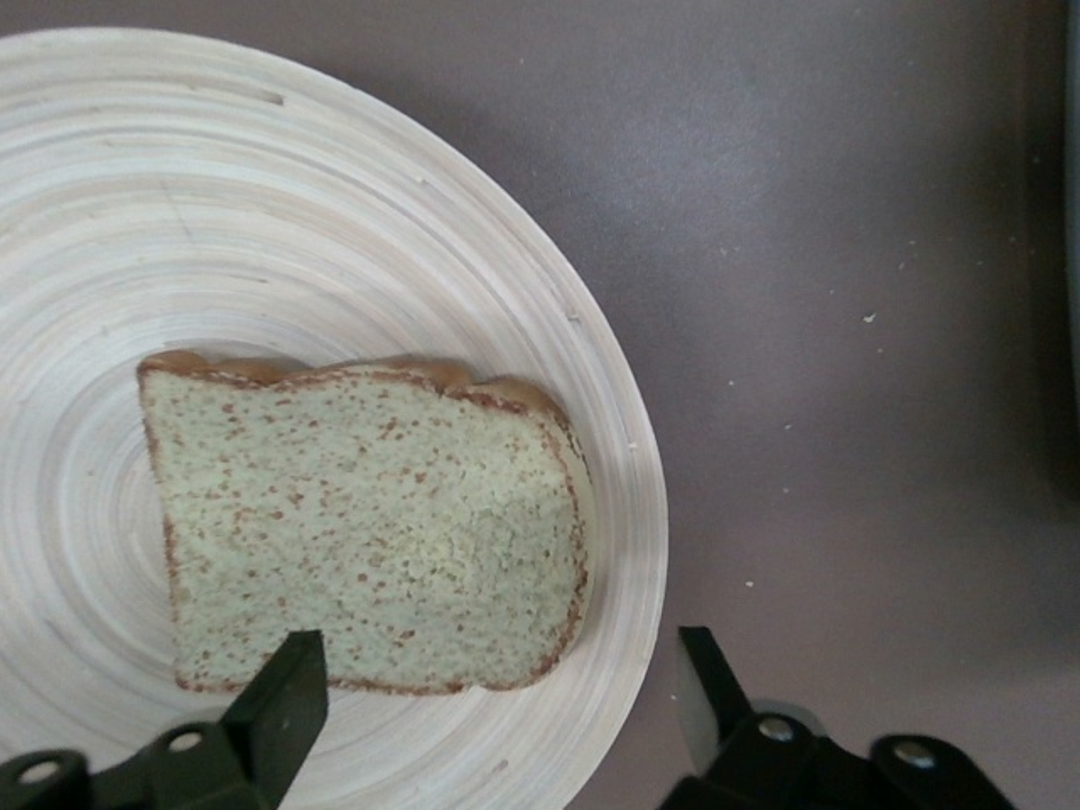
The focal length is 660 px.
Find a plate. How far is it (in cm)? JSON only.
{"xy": [208, 194], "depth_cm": 19.3}
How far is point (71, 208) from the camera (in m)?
0.194
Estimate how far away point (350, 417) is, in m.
0.204
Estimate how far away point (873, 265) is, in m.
0.232
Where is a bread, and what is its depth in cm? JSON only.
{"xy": [392, 507], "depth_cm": 20.9}
